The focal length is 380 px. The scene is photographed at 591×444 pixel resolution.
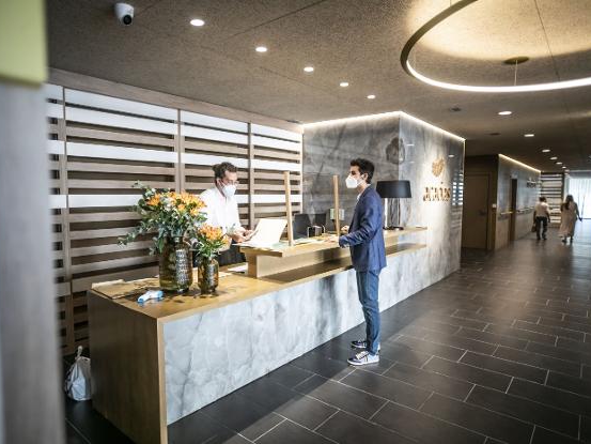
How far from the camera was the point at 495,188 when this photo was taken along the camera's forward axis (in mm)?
11499

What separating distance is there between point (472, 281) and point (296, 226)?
12.0 feet

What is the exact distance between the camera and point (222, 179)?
401 centimetres

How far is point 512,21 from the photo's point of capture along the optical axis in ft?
9.78

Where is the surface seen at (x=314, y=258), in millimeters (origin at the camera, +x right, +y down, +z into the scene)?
(212, 405, 4236)

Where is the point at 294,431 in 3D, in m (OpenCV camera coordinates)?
(-0.01, 1.44, 2.61)

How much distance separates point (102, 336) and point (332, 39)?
2.89 m

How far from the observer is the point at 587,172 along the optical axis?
805 inches

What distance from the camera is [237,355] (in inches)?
122

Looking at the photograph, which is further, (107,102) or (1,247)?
(107,102)

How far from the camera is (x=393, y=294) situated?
5.63m

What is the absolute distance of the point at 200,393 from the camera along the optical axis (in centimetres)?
284

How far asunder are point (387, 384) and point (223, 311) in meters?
1.53

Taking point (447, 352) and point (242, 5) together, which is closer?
point (242, 5)

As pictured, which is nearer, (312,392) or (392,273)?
(312,392)

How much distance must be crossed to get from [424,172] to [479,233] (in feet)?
20.2

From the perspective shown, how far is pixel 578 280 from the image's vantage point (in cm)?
730

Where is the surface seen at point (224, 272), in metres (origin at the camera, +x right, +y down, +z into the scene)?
(-0.66, 0.47, 3.56)

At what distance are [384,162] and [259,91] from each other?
2.48 m

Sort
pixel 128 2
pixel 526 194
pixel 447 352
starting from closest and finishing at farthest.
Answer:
pixel 128 2 → pixel 447 352 → pixel 526 194

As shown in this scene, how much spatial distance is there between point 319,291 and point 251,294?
1319 mm

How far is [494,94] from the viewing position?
485 centimetres

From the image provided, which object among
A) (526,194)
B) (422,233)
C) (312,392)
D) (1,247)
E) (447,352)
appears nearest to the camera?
(1,247)
